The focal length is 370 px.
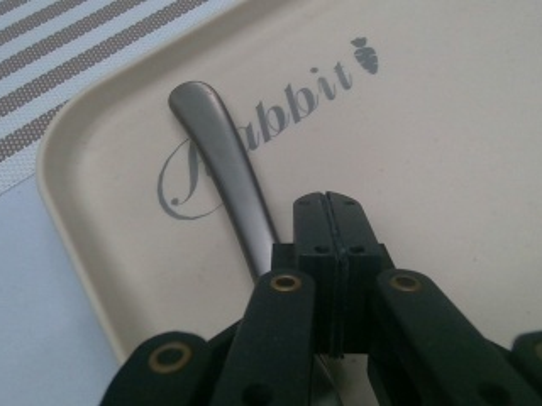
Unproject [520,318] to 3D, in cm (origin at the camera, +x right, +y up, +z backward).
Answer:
(6.8, -3.1, -9.6)

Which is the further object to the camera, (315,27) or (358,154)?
(315,27)

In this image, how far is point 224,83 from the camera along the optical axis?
146mm

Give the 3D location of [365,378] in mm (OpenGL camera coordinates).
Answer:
(22, -40, -84)

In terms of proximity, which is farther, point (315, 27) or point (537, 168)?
point (315, 27)

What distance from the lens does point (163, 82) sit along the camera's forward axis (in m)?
0.149

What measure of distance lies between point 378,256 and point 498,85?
0.098m

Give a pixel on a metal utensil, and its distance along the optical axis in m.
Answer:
(219, 156), 0.114 m

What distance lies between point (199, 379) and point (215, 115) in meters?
0.091

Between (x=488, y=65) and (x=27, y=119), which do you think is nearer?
(x=488, y=65)

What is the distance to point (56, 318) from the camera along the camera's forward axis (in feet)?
0.383

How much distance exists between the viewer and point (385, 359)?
0.221 feet

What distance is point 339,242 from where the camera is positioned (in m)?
0.079

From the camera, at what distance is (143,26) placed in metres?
0.172

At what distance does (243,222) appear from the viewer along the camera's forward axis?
100 millimetres

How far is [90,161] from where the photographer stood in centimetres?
13.7

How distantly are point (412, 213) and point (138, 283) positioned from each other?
0.286 feet

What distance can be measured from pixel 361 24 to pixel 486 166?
0.078m
